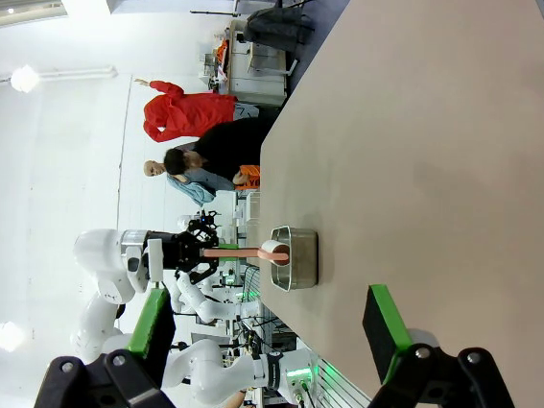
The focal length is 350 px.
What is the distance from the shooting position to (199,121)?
328.9cm

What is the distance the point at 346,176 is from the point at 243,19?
3.874m

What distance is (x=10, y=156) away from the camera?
402.2 cm

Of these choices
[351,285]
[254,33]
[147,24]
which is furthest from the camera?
[147,24]

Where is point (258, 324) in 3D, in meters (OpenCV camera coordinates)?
(-0.085, 0.749, 2.084)

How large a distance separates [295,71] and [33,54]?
141.72 inches

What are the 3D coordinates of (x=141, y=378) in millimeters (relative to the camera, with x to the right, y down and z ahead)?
(-39, 53, 91)

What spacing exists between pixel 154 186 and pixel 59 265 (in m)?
1.792

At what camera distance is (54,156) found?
166.95 inches

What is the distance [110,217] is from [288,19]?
3.412 metres

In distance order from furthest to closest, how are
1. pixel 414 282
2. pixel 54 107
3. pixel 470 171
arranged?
1. pixel 54 107
2. pixel 414 282
3. pixel 470 171

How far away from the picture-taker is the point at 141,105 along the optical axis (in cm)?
462.6

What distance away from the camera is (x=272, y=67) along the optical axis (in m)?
4.080

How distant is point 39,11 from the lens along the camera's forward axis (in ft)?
10.235

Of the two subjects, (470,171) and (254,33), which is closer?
(470,171)

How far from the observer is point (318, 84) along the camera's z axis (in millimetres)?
664

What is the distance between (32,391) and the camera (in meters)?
3.817

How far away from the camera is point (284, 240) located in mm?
718

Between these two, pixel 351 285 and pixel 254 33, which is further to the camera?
pixel 254 33

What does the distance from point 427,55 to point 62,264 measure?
5.061m

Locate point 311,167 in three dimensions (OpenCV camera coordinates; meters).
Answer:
(0.080, -0.074, 0.702)

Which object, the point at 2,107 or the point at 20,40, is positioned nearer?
the point at 20,40

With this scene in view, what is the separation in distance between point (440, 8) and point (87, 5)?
419.6 centimetres
